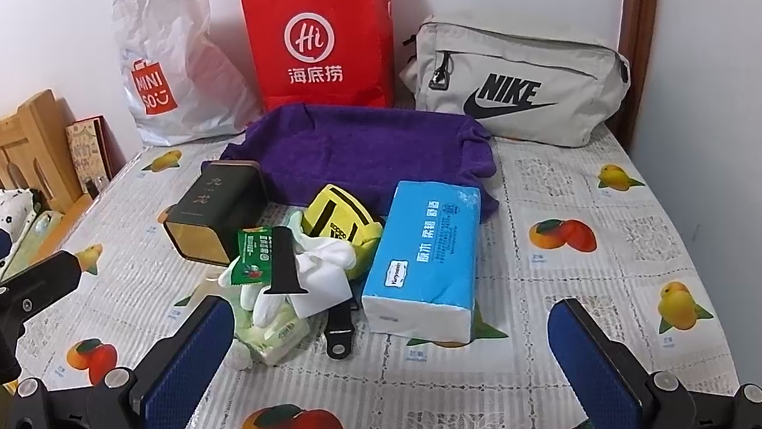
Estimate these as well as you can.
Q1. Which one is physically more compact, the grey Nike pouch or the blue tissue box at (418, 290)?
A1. blue tissue box

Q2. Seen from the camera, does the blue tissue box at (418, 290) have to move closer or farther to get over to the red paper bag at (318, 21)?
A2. farther

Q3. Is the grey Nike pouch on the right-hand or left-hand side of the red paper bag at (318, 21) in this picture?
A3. right

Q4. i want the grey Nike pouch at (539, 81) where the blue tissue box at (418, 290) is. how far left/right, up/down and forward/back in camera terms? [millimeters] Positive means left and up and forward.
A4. [201, -243, -229]

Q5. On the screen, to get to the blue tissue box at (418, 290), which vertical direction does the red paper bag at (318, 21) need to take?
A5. down

